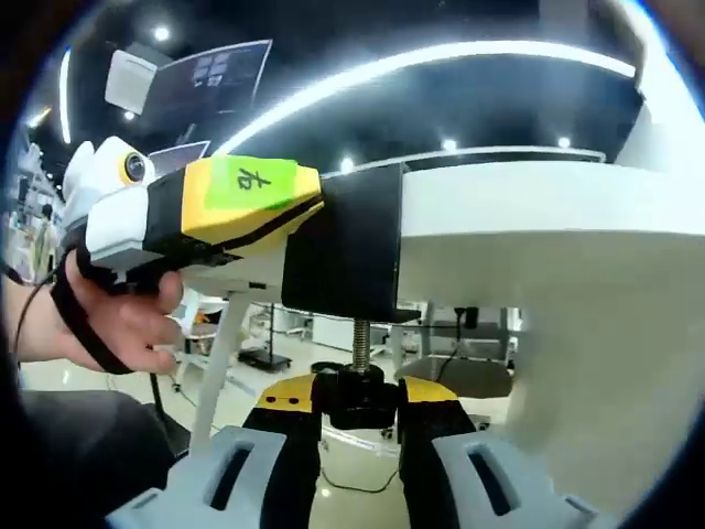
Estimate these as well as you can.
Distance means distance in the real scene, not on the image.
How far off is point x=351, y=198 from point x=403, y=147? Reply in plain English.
The real-world distance between point x=403, y=147 and point x=351, y=198 is approximately 337.5 cm.
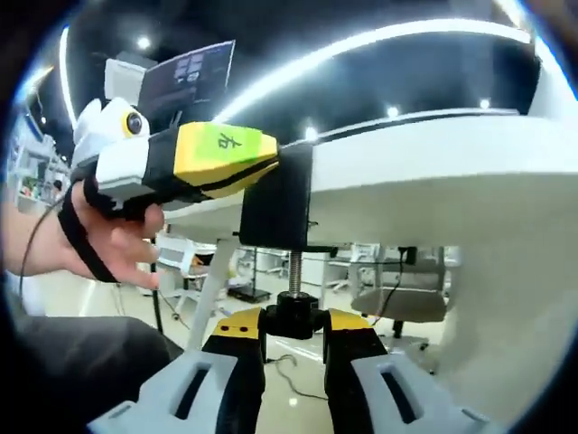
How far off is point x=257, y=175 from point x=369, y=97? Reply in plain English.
The real-world distance between point x=369, y=97 and point x=257, y=175 is approximately 311.0 cm.
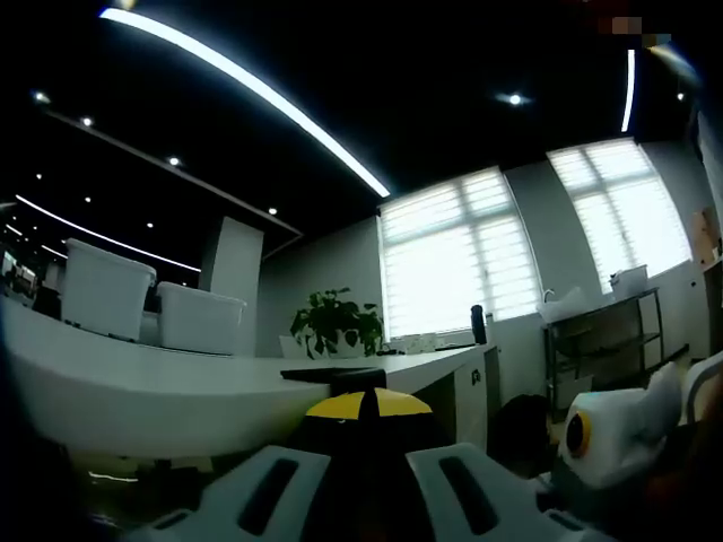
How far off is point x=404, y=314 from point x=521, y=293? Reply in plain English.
The real-world distance between point x=521, y=293 and point x=404, y=314 is approximately 143.6 cm.
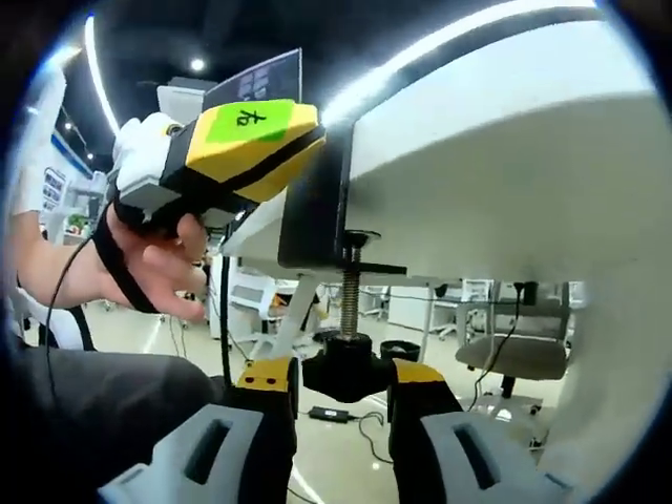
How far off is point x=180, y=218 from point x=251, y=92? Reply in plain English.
The real-world distance between point x=251, y=92 and point x=180, y=218 is approximately 96.8 cm.
